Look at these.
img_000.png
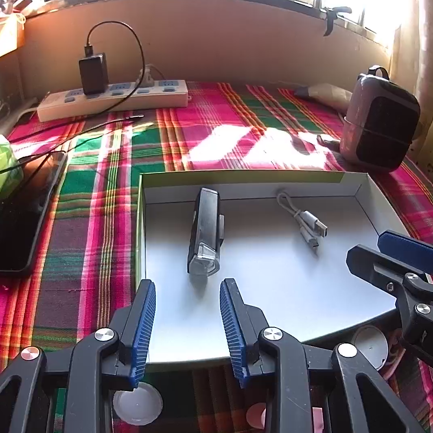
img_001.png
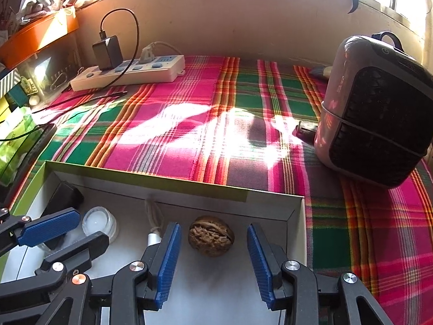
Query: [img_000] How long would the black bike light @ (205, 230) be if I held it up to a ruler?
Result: 69 mm
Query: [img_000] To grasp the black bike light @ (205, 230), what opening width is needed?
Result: 23 mm
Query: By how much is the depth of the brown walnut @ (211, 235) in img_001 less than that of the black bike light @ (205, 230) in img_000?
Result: 56 mm
